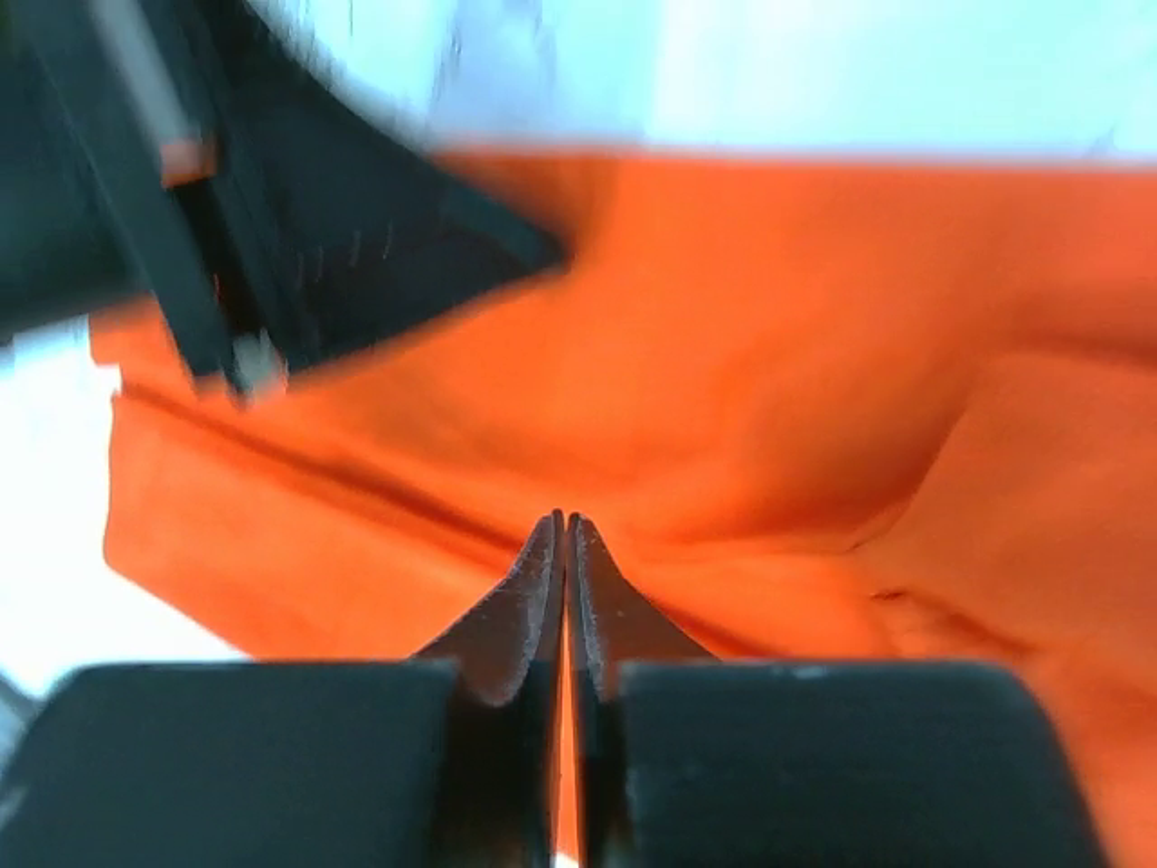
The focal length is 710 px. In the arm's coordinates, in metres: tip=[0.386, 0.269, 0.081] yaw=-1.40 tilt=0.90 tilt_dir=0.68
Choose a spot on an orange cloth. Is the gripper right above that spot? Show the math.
Orange cloth: at (841, 398)
Spot straight below the gripper: (677, 489)
Gap right in the image ≈ 0.043 m
Gap up in the image ≈ 0.027 m
Image right, in the arm's axes = (cos(yaw), sin(yaw)) = (cos(-1.40), sin(-1.40)) = (0.170, -0.985)
Image up, in the arm's axes = (-sin(yaw), cos(yaw)) = (0.985, 0.170)
Move = gap right × image right + gap up × image up = 0.043 × (0.170, -0.985) + 0.027 × (0.985, 0.170) = (0.034, -0.038) m
Target = tip + move = (0.386, 0.269) + (0.034, -0.038) = (0.420, 0.231) m
Distance to move = √(0.034² + (-0.038)²) = 0.051 m
Lined up (within 0.02 m)? 0.051 ≥ 0.02, so no
